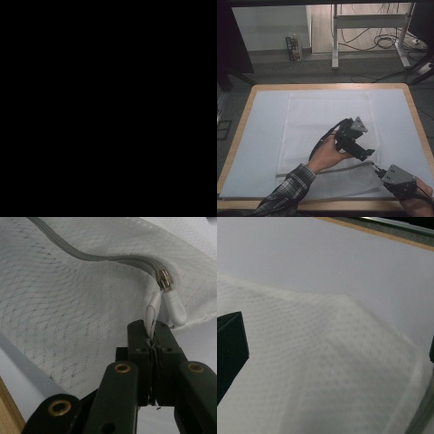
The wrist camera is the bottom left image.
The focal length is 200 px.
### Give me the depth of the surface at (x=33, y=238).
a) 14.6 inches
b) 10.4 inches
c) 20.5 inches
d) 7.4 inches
d) 7.4 inches

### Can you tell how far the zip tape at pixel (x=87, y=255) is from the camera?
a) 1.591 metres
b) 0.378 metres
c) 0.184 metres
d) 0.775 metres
c) 0.184 metres

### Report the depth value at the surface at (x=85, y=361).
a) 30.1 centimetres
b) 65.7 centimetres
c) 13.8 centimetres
c) 13.8 centimetres

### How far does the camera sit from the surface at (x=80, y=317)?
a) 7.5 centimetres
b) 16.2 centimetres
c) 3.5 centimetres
b) 16.2 centimetres

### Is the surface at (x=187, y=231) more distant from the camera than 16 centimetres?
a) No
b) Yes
b) Yes

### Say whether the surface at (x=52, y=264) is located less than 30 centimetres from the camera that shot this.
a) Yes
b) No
a) Yes

